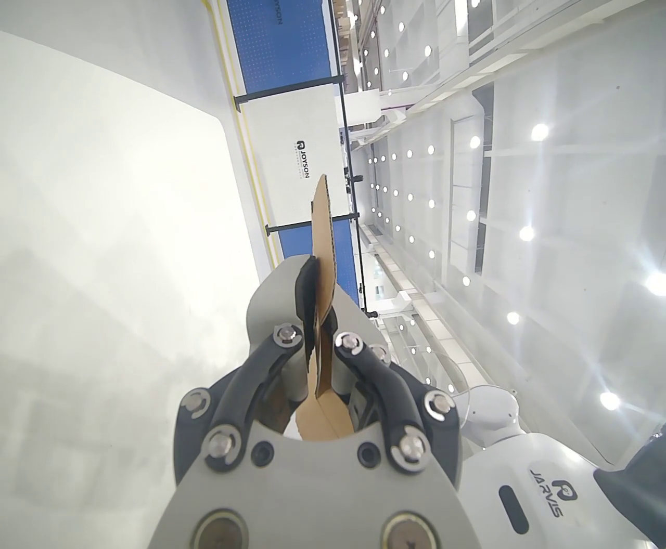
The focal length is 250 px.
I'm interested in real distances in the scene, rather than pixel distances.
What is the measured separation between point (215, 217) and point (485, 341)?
6.44m

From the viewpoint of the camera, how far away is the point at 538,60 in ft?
10.90

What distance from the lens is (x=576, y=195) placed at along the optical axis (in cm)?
337.8

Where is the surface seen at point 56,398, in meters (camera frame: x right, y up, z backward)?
(-0.193, -0.088, -0.167)

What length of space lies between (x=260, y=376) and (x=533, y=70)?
574.6 cm

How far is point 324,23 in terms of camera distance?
2338 millimetres

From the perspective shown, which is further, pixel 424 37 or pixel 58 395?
pixel 424 37

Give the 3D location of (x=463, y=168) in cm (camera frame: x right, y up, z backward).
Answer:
(314.3, 241.3, -526.7)

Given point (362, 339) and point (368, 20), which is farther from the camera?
point (368, 20)

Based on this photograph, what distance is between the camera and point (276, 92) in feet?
8.56

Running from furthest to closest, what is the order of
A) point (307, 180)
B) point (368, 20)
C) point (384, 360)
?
1. point (368, 20)
2. point (307, 180)
3. point (384, 360)

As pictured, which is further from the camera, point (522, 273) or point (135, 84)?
point (522, 273)

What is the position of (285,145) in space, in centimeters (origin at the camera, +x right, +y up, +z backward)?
(-37.8, 154.0, -282.7)

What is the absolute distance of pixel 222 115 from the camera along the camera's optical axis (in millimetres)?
2264

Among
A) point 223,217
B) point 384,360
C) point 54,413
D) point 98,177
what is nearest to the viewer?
point 384,360

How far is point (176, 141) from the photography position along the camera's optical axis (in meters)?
0.37

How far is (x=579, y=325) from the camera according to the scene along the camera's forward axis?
3.61 metres

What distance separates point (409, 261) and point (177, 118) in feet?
26.92

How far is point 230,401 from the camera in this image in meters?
0.07

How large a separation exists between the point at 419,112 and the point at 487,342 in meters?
5.53

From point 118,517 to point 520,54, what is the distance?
560.3cm

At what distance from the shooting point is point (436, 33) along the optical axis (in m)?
4.47

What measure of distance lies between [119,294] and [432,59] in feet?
22.72
